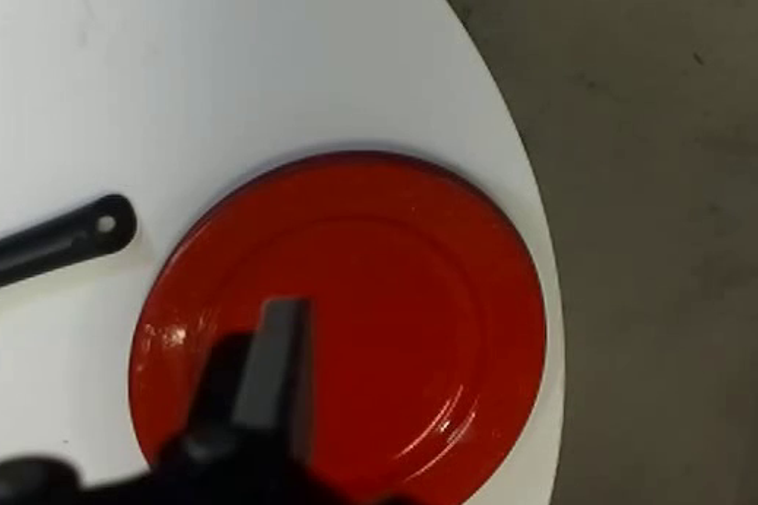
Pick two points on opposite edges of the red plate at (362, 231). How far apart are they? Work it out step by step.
Physical size ≈ 21.4 cm
Opposite edges: (153, 285), (542, 359)
Apparent size = √((542 - 153)² + (359 - 285)²) = 396 px
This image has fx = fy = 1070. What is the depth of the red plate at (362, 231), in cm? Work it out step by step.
Distance from the camera = focal length × physical size / apparent size = 1070 × 21.4 / 396 = 57.8 cm
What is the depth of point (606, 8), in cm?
137.0
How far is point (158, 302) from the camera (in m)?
0.578
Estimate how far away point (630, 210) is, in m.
1.461
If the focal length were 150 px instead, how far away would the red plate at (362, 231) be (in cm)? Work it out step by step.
Distance from the camera = focal length × physical size / apparent size = 150 × 21.4 / 396 = 8.1 cm
